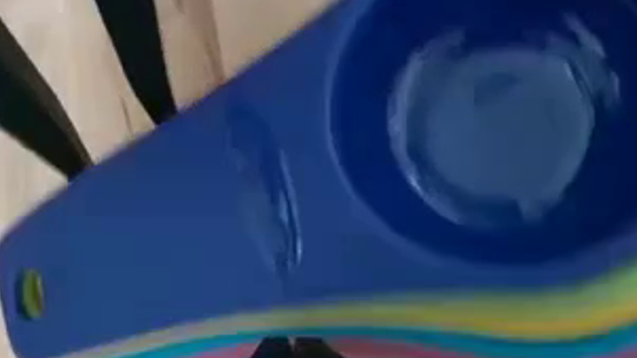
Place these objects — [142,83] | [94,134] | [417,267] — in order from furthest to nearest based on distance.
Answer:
[94,134], [142,83], [417,267]

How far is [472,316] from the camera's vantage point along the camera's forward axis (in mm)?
105

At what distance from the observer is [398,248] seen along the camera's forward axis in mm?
104

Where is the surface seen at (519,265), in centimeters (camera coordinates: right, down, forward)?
(2.9, 1.3, 10.4)

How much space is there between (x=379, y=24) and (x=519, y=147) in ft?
0.10

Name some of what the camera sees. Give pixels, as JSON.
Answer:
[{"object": "stacked handles", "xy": [250, 339]}]

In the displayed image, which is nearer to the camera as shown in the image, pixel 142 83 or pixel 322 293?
pixel 322 293

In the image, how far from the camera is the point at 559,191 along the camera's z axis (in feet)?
0.37

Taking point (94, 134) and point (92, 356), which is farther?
point (94, 134)

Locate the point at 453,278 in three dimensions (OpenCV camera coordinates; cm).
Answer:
(2.0, 1.5, 10.4)

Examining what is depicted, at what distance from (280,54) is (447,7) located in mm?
28

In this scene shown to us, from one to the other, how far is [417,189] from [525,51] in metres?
0.03

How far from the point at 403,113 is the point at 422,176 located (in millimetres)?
11

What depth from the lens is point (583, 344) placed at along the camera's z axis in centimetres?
10.7

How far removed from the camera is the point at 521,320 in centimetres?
10.5

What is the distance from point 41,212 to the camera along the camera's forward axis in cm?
12.4

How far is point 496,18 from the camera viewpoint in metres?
0.12

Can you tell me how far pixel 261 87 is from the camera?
11.1cm
